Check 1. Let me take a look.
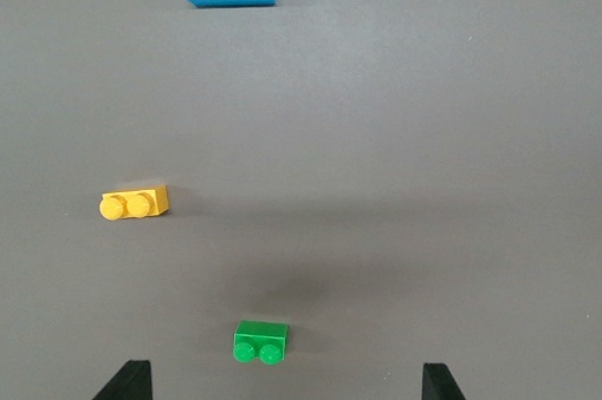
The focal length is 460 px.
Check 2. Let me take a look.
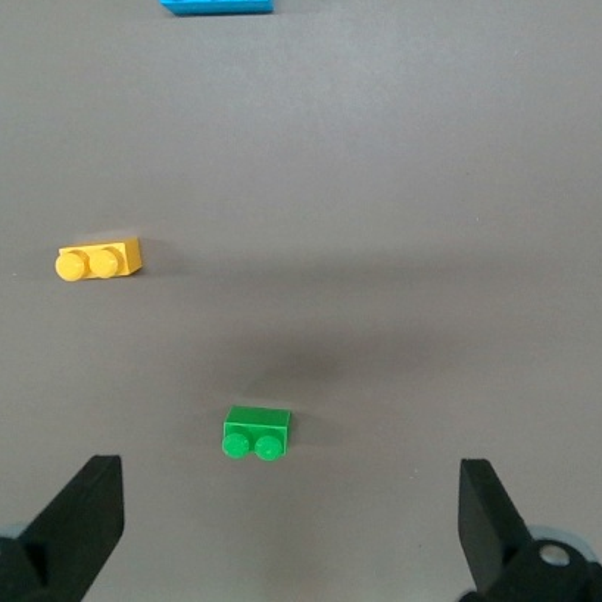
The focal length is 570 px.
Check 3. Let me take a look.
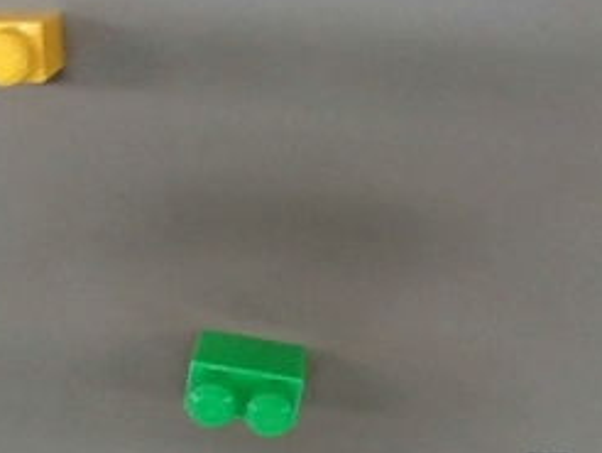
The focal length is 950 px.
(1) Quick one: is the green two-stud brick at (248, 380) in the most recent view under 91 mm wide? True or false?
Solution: true
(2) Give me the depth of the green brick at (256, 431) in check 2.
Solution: 559 mm
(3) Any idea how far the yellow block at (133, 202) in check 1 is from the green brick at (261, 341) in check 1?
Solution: 225 mm
